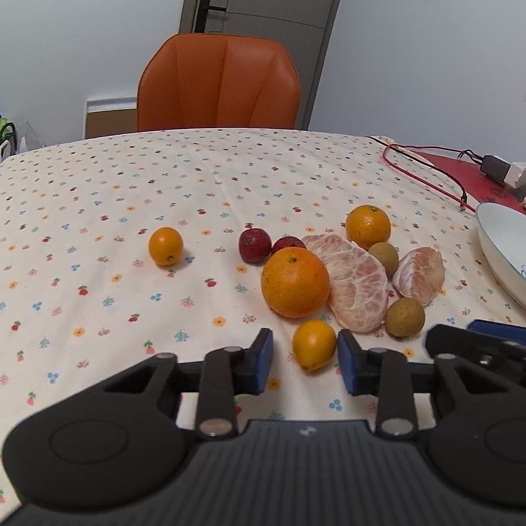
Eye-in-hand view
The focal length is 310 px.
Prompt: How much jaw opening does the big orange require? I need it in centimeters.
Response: The big orange: about 4.2 cm.

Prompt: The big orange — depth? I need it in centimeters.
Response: Looks like 17.6 cm.

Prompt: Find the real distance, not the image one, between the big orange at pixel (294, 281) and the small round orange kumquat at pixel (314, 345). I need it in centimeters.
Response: Estimated: 3.9 cm.

